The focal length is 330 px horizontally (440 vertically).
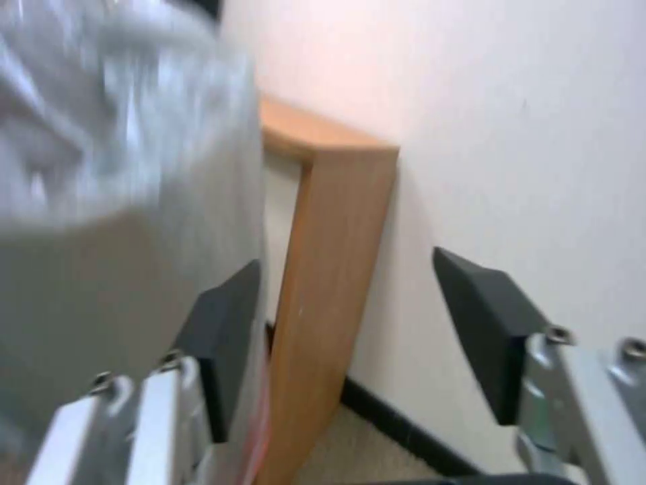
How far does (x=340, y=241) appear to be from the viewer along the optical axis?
47.5cm

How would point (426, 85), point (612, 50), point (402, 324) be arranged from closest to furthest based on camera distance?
point (612, 50), point (426, 85), point (402, 324)

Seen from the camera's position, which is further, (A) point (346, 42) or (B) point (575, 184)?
(A) point (346, 42)

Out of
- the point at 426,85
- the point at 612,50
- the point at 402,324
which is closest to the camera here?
the point at 612,50

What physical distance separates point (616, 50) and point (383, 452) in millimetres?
626

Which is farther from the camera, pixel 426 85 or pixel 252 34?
pixel 252 34

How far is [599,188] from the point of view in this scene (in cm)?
46.5

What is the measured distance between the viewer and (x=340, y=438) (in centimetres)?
67.5

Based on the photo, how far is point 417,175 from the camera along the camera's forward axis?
0.597m

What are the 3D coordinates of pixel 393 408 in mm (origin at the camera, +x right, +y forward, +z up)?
(146, 687, -261)

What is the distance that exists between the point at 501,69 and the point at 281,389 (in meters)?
0.490

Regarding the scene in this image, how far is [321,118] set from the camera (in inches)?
25.00

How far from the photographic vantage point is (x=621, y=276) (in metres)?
0.465

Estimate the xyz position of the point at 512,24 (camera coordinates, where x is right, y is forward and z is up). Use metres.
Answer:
(0.285, 0.493, 0.248)

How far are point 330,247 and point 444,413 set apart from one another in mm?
377

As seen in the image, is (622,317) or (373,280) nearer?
(622,317)

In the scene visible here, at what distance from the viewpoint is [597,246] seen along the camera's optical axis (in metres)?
0.475

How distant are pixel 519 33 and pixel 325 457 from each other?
2.103 feet

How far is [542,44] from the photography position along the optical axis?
47.8cm

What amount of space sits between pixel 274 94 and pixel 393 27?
0.272 metres

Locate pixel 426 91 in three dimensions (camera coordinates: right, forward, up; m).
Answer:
(0.178, 0.570, 0.197)

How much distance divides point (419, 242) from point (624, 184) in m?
0.294

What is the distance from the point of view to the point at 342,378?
0.703m
